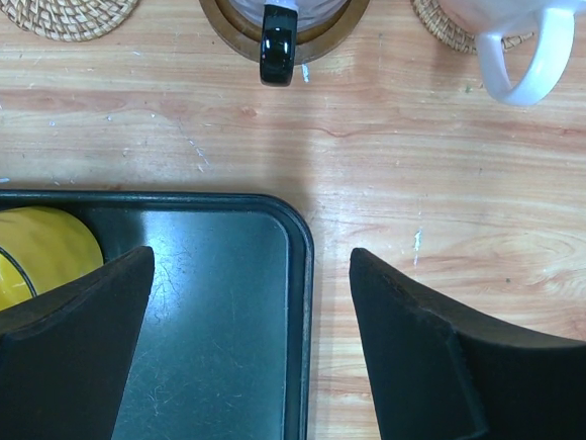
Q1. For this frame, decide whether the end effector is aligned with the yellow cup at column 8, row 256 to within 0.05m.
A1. No.

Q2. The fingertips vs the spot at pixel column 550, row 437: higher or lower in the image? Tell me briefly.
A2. In the image, the fingertips appear higher than the spot at pixel column 550, row 437.

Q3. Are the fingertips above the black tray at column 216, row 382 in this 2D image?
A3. Yes.

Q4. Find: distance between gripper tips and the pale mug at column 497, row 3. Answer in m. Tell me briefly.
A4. Close to 0.169m.

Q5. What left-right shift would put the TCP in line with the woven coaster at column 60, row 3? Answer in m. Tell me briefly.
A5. From here, 0.123m left.

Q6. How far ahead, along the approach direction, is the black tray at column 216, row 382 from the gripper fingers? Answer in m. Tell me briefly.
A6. Roughly 0.008m.

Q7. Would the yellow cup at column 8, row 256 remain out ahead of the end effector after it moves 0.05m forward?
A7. No.

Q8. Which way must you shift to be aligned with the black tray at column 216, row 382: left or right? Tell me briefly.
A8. Left!

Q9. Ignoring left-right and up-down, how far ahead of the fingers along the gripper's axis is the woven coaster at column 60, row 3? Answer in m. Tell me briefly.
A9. 0.173m from the fingertips.

